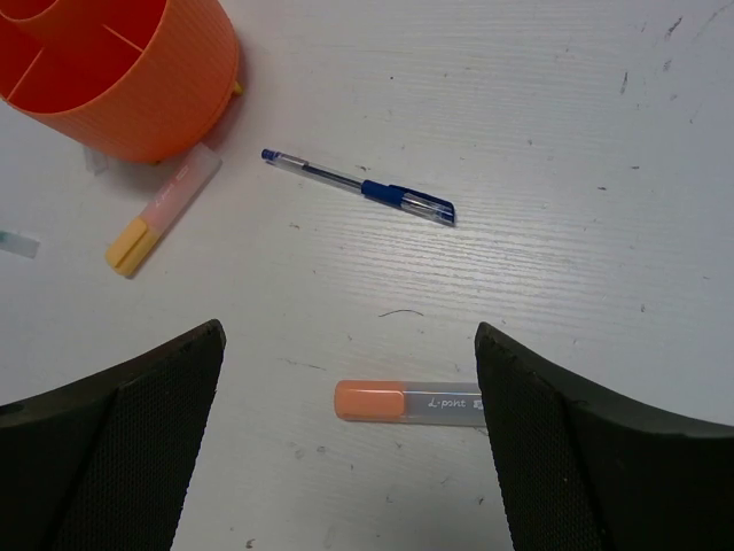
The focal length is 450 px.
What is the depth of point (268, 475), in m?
0.290
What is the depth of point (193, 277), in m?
0.332
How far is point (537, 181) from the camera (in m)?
0.275
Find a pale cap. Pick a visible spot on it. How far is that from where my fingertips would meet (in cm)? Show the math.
Where the fingertips would meet: at (348, 332), depth ~ 14.9 cm
Pale cap: at (369, 401), depth ~ 26.5 cm
Forward = object depth - fingertip depth = 26.5 - 14.9 = 11.6 cm
Right of the fingertips ~ 0.8 cm
Down from the fingertips ~ 5.3 cm
Total distance = sqrt(forward**2 + right**2 + down**2) = sqrt(11.6**2 + 0.8**2 + 5.3**2) = 12.8 cm
